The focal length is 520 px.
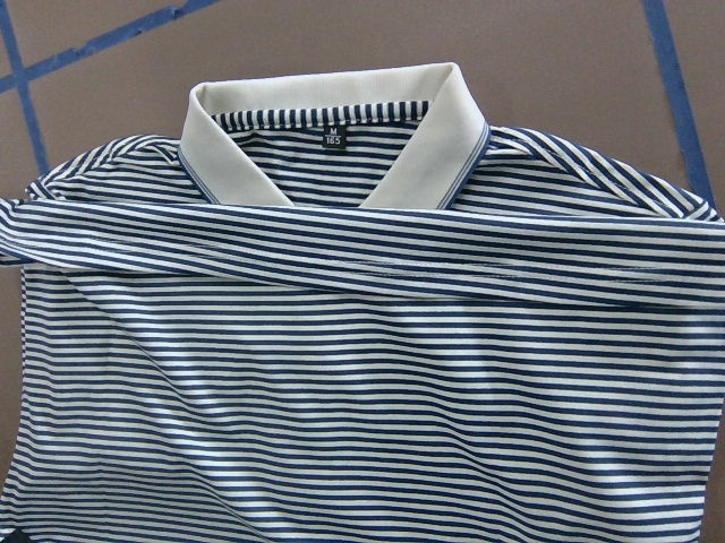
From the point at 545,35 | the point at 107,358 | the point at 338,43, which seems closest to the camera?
the point at 545,35

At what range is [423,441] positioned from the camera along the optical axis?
298mm

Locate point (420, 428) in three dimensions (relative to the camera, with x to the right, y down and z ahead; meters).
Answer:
(0.032, 0.090, 0.298)

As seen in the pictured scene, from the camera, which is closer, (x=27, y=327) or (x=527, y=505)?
(x=527, y=505)

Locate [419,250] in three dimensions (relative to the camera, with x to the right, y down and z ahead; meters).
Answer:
(0.030, -0.010, 0.279)

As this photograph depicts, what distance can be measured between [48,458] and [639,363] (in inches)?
14.87

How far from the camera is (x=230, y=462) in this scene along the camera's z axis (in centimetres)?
32.9

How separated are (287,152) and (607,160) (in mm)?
178

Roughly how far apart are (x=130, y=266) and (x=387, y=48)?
0.670 feet

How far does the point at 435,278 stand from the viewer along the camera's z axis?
0.915 feet

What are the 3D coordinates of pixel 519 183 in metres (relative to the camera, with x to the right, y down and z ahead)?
(0.084, -0.046, 0.281)

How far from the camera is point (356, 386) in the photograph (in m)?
0.301

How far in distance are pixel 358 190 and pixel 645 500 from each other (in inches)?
8.85

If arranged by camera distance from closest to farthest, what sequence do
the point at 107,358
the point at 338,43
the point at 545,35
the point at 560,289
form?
1. the point at 560,289
2. the point at 545,35
3. the point at 338,43
4. the point at 107,358

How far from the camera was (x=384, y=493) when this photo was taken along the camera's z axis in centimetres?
30.5

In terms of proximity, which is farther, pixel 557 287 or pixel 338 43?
pixel 338 43

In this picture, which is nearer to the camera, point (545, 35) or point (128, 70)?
point (545, 35)

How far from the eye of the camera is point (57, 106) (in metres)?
0.363

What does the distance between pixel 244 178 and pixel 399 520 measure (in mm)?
220

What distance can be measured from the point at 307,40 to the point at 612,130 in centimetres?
18.5

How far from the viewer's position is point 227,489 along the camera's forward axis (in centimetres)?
32.7

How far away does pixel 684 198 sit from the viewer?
266 mm

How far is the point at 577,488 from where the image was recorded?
0.274 m
